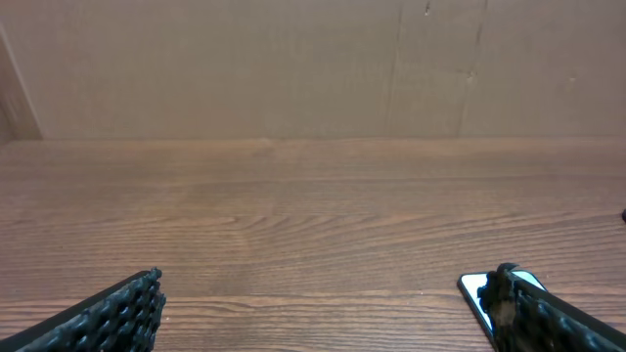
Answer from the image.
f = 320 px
> Work out how far the spot at pixel <346, 216> is from the camera's viewpoint. A rough figure will do.
404 mm.
> Kindly provide the distance between the spot at pixel <300, 284> and the spot at pixel <59, 36>. A rough figure will do.
579 mm.
> What's the length of the vector from the spot at pixel <356, 170> to the spot at pixel <226, 21>? A rough figure will do.
328 mm.
> Depth to the spot at pixel <300, 284>, please. A rough figure will do.
310 mm.
> Quick one: depth of the spot at pixel <356, 170>? A rough figure will do.
511 mm.
> Please report the distance between the lens and the spot at pixel <511, 64>. A rough figure will do.
573 mm.
> Not the pixel distance, the real one: how far is the spot at pixel <346, 216> from the spot at pixel <355, 95>? A rough figure will do.
277 mm.
